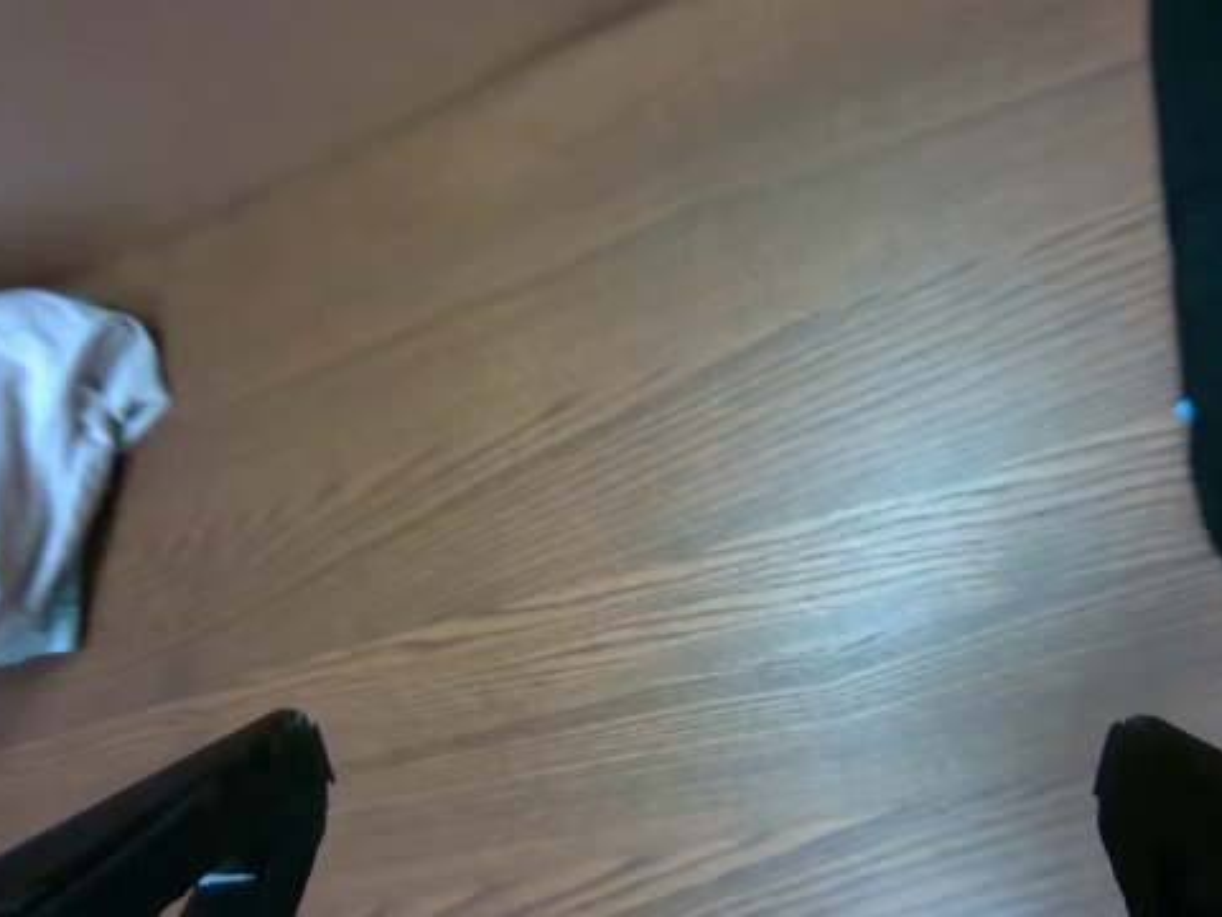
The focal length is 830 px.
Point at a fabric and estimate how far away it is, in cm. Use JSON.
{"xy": [36, 396], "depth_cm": 59.5}
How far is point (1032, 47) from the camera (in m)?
0.49
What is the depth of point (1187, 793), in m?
0.08
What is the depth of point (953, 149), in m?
0.49
